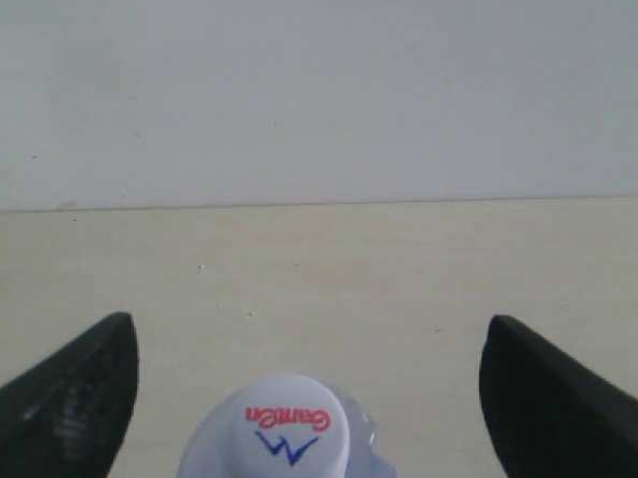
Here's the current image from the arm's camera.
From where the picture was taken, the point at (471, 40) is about 0.431m away.
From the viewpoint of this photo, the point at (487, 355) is 0.119m away.
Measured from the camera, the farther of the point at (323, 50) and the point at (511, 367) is the point at (323, 50).
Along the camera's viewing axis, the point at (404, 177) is 0.535m out.
